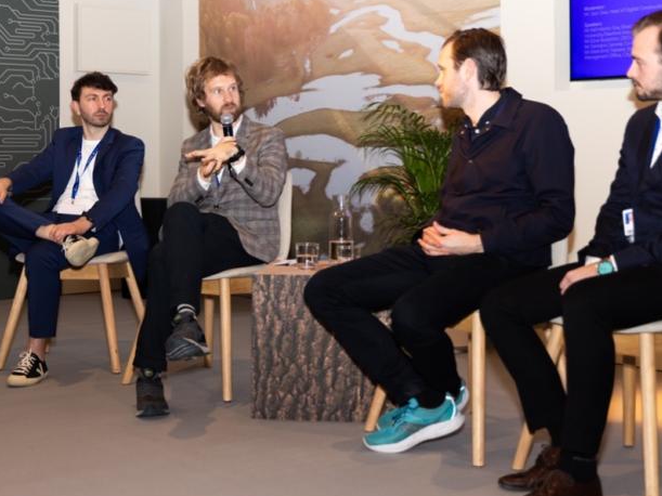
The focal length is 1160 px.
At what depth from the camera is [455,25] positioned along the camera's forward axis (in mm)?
5760

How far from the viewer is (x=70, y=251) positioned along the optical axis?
4.67m

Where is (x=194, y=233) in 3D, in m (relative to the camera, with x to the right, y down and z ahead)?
(-0.48, -0.05, 4.13)

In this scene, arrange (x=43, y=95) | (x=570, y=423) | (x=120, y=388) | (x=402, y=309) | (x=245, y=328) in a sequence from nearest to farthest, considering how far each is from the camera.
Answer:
(x=570, y=423) < (x=402, y=309) < (x=120, y=388) < (x=245, y=328) < (x=43, y=95)

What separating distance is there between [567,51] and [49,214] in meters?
2.37

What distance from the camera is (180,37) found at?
7.75m

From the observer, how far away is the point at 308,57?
269 inches

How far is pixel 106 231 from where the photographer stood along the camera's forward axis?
491cm

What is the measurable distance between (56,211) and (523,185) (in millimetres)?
2365

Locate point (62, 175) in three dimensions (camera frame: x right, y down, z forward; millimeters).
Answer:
(-1161, -311, 5049)

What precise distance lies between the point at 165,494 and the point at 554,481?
3.36 ft

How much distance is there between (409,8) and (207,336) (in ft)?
7.11

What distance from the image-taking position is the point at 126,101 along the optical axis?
779 cm

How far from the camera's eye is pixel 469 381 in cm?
449

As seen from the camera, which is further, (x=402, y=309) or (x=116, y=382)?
(x=116, y=382)

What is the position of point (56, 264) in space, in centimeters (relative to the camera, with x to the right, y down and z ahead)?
(-112, 7, 477)

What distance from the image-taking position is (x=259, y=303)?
3.98 meters

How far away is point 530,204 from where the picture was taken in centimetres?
346

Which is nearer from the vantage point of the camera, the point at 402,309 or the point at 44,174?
the point at 402,309

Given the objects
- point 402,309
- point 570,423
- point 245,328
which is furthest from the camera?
point 245,328

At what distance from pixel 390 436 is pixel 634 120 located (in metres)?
1.18

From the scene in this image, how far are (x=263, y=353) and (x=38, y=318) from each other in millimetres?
1198

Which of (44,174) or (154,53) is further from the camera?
(154,53)
